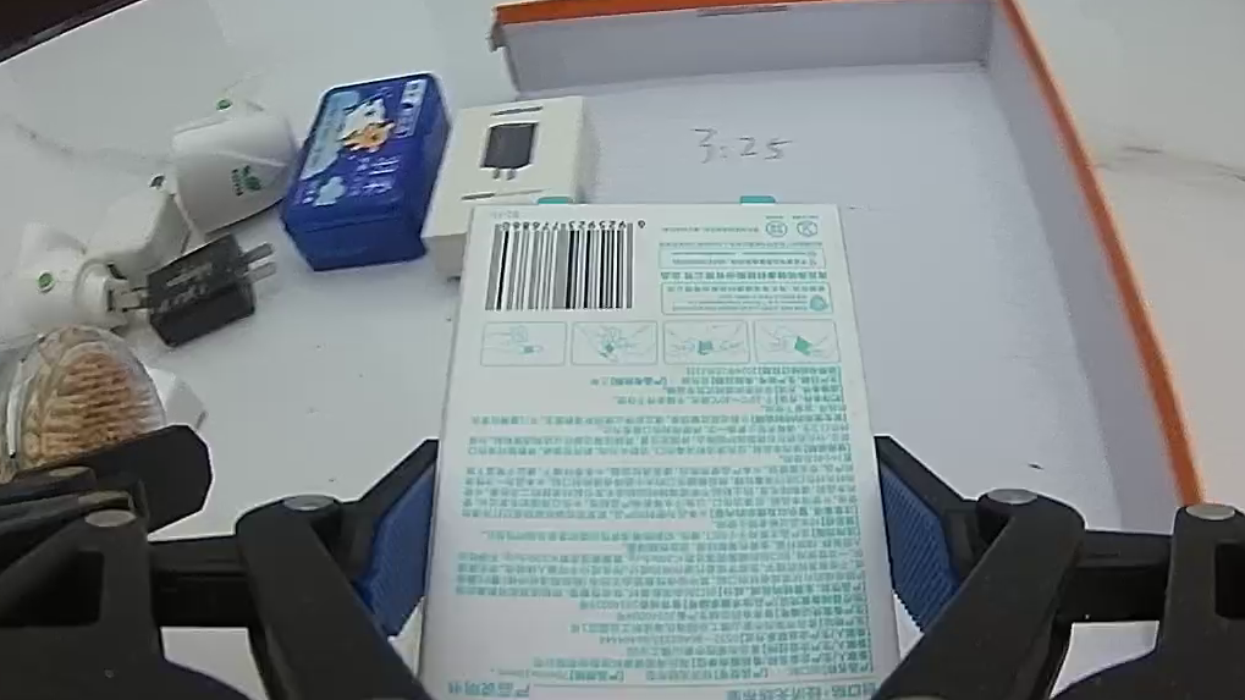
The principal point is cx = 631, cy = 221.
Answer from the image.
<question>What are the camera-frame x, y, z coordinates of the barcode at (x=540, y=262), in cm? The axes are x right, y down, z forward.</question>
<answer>(-1.8, 0.3, 14.7)</answer>
